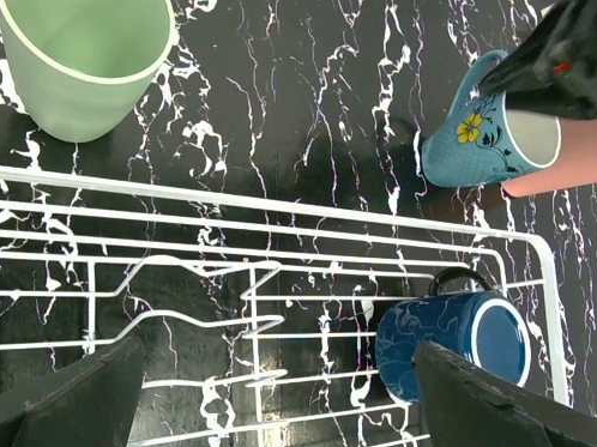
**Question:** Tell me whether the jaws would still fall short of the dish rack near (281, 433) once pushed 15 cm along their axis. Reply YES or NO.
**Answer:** NO

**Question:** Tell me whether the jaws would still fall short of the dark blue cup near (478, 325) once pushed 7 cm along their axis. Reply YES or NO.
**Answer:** YES

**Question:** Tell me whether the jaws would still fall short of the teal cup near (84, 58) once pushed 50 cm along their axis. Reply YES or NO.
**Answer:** NO

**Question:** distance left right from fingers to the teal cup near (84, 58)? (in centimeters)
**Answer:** left 12.7 cm

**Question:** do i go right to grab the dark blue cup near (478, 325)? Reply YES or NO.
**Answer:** YES

